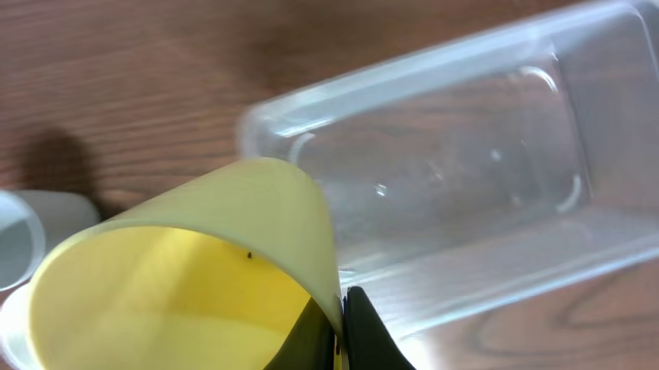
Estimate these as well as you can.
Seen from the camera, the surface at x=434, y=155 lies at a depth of 0.33 metres.
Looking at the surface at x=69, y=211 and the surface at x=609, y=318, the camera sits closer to the surface at x=69, y=211.
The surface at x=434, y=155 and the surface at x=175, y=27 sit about 0.28 metres from each other.
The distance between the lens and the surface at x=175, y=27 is 0.31 metres.
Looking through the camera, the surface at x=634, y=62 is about 0.33 metres away.
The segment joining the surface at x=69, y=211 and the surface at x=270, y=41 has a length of 0.23 metres.
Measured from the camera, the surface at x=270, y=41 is 0.32 metres away.
